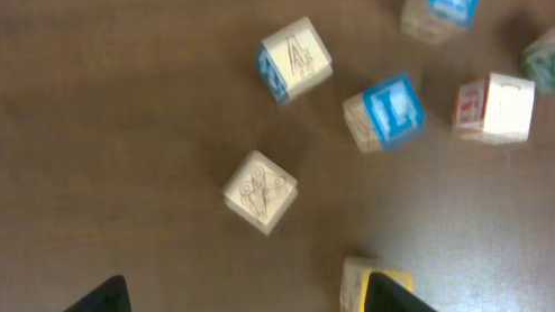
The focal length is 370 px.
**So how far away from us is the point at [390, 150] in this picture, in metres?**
about 0.250 metres

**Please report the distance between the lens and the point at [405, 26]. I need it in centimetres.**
about 25.6 centimetres

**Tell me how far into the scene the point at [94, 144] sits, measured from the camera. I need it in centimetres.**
about 21.7 centimetres

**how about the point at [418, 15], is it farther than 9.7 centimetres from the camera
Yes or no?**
yes

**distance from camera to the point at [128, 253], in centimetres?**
about 21.7 centimetres

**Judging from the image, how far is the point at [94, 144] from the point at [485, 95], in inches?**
about 9.5 inches

